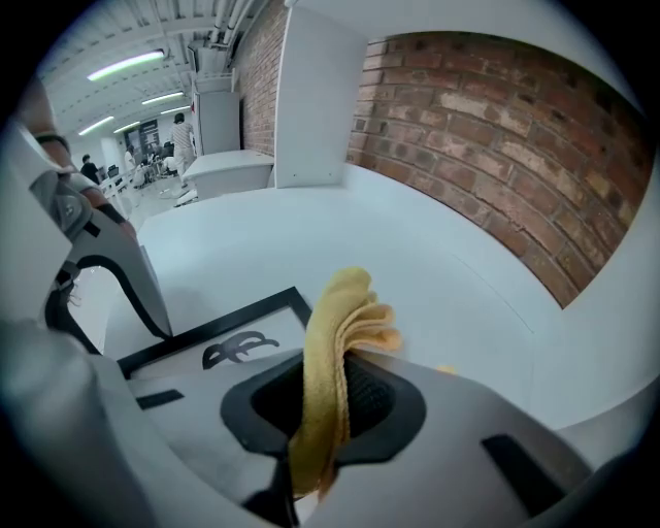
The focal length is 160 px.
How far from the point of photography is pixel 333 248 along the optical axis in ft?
0.767

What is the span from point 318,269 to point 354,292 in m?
0.089

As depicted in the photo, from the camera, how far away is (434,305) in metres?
0.181

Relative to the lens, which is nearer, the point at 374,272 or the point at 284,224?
the point at 374,272

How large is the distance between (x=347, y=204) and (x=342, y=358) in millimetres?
368

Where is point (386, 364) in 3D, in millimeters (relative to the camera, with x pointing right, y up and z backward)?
(32, -52, -76)

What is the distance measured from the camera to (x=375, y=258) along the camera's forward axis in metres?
0.232

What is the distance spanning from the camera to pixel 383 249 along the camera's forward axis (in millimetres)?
255

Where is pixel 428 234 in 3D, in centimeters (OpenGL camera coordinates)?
(23.4, 8.4, -32.6)

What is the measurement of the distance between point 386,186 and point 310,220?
0.807 ft

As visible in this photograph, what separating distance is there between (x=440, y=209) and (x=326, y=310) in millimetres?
352

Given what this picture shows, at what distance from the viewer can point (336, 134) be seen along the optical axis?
1.255 feet

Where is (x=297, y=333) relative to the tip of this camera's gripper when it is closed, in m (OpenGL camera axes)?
(-0.021, -0.003, -0.024)

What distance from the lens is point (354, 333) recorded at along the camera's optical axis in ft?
0.335

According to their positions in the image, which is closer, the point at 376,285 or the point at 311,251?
the point at 376,285

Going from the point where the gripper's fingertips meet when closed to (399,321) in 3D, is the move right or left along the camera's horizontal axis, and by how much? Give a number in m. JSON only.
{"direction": "right", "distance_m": 0.084}

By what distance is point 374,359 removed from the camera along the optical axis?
8.5 centimetres

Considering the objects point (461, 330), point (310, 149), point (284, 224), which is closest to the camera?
point (461, 330)

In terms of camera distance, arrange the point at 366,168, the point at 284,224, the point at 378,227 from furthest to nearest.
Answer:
the point at 366,168 → the point at 378,227 → the point at 284,224

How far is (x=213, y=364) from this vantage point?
3.81 inches

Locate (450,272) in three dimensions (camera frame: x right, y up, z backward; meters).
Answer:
(0.218, -0.004, -0.240)

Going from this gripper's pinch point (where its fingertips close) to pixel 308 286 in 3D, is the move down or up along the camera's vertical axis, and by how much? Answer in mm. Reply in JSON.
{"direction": "up", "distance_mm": 35}

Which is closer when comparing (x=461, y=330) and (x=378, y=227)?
(x=461, y=330)

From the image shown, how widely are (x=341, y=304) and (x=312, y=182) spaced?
0.470m

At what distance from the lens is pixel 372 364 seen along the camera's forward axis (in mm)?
77

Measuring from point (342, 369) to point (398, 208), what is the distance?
1.307 feet

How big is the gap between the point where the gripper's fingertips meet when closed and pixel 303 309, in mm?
45
